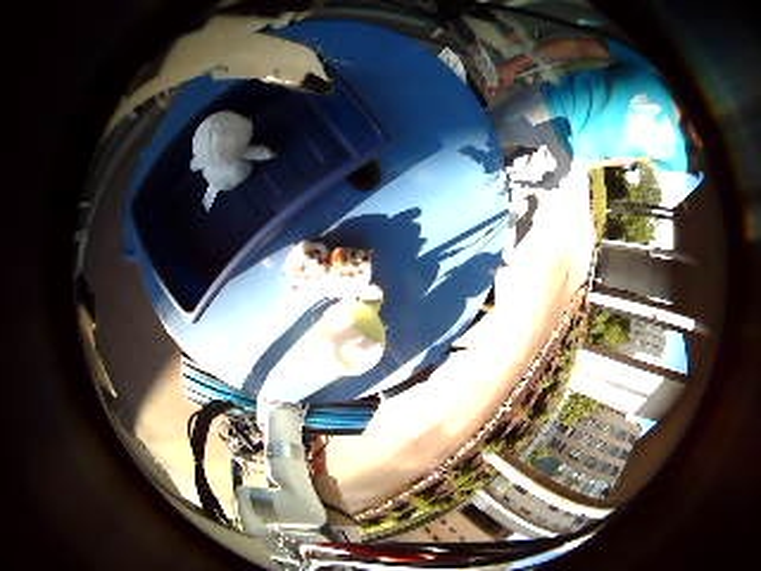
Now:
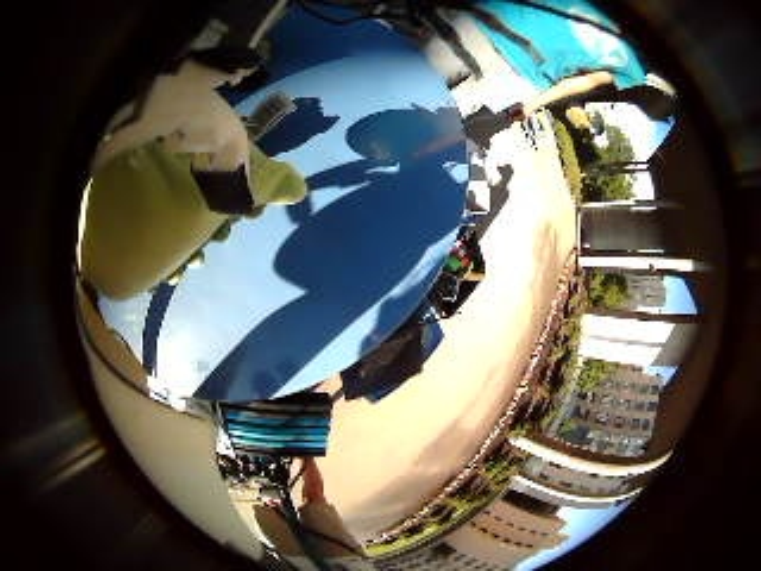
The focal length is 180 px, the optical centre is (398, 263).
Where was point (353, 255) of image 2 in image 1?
[423, 322]
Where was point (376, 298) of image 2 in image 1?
[428, 345]
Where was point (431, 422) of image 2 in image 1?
[419, 420]
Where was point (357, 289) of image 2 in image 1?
[420, 340]
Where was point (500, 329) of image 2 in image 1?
[497, 350]
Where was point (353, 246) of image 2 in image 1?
[424, 317]
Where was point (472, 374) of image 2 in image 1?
[463, 385]
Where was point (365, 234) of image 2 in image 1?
[431, 310]
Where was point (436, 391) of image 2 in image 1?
[429, 394]
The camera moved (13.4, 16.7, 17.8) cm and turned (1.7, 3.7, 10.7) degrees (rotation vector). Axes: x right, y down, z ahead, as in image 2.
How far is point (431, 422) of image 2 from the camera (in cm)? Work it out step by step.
Same point in image 1: (419, 420)
Lens distortion: too large to triangulate
Estimated depth ≈ 152.0 cm
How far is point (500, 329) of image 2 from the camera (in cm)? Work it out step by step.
Same point in image 1: (497, 350)
Lens distortion: too large to triangulate
Estimated depth ≈ 214.8 cm
